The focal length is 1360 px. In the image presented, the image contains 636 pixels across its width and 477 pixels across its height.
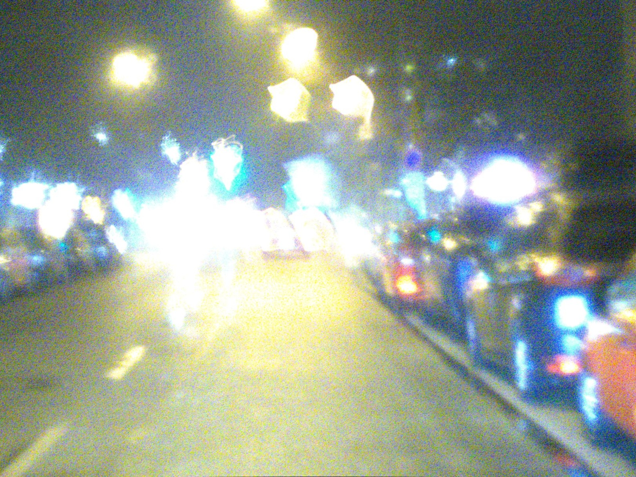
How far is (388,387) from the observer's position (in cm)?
1252

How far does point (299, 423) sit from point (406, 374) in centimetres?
335

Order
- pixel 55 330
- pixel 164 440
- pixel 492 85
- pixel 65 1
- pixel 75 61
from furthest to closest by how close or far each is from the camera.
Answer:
pixel 75 61, pixel 65 1, pixel 492 85, pixel 55 330, pixel 164 440

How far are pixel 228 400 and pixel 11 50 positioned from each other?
103 ft

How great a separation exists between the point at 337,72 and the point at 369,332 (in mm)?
51563

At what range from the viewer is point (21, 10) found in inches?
1535

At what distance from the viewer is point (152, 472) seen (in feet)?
26.9

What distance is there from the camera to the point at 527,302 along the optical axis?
424 inches

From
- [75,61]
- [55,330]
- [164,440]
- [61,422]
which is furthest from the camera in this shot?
[75,61]

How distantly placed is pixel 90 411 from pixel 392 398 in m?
2.57

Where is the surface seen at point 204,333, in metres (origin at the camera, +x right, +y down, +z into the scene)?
(-1.48, 1.23, 17.77)

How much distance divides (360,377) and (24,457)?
16.8 feet

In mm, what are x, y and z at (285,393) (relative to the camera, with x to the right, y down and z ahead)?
(-283, 1338, 11841)

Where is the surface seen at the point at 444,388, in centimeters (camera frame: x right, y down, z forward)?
(113, 133, 1218)

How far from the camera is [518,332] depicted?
10.8 metres

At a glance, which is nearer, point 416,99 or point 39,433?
point 39,433

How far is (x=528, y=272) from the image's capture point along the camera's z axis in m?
10.5

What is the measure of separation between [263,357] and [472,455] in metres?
6.48

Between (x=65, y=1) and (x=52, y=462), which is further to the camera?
(x=65, y=1)

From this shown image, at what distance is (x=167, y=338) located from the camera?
16.9 meters

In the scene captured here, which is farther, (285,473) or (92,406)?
(92,406)

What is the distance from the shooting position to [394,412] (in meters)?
10.7

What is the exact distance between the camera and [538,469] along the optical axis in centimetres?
839
